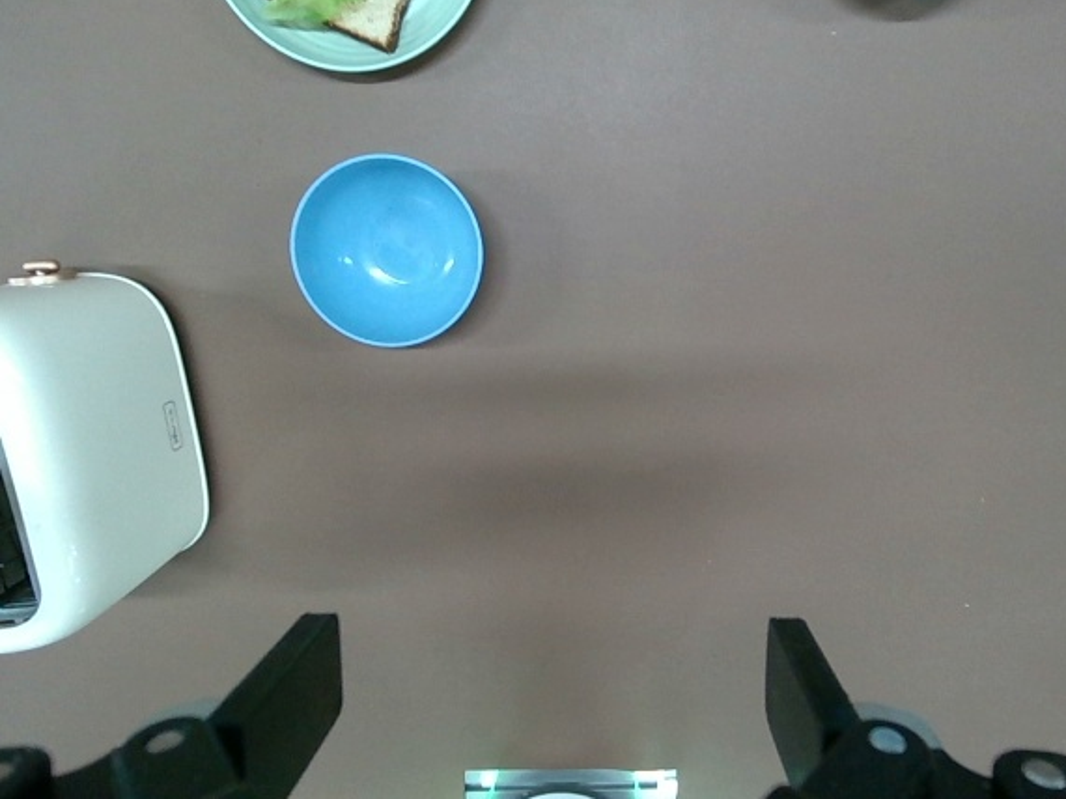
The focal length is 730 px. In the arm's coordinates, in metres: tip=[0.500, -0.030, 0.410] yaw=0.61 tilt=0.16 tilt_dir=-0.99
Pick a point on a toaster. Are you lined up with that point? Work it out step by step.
Toaster: pixel (101, 458)
Going straight down, the gripper lands at: (591, 310)
Error right in the image ≈ -0.316 m
Error up in the image ≈ -0.066 m
Image right, in the arm's axes = (cos(yaw), sin(yaw)) = (cos(0.61), sin(0.61)) = (0.820, 0.573)
Image up, in the arm's axes = (-sin(yaw), cos(yaw)) = (-0.573, 0.820)
Move = error right × image right + error up × image up = -0.316 × (0.820, 0.573) + (-0.066) × (-0.573, 0.820) = (-0.221, -0.235) m
Goal = tip + move = (0.500, -0.030) + (-0.221, -0.235) = (0.279, -0.265) m
Length of the move = √((-0.221)² + (-0.235)²) = 0.323 m
Lined up (within 0.02 m)? 0.323 ≥ 0.02, so no
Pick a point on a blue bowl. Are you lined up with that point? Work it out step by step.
Blue bowl: pixel (387, 252)
Going straight down, the gripper lands at: (591, 310)
Error right in the image ≈ -0.155 m
Error up in the image ≈ 0.049 m
Image right, in the arm's axes = (cos(yaw), sin(yaw)) = (cos(0.61), sin(0.61)) = (0.820, 0.573)
Image up, in the arm's axes = (-sin(yaw), cos(yaw)) = (-0.573, 0.820)
Move = error right × image right + error up × image up = -0.155 × (0.820, 0.573) + 0.049 × (-0.573, 0.820) = (-0.155, -0.049) m
Goal = tip + move = (0.500, -0.030) + (-0.155, -0.049) = (0.345, -0.079) m
Length of the move = √((-0.155)² + (-0.049)²) = 0.163 m
Lined up (within 0.02 m)? 0.163 ≥ 0.02, so no
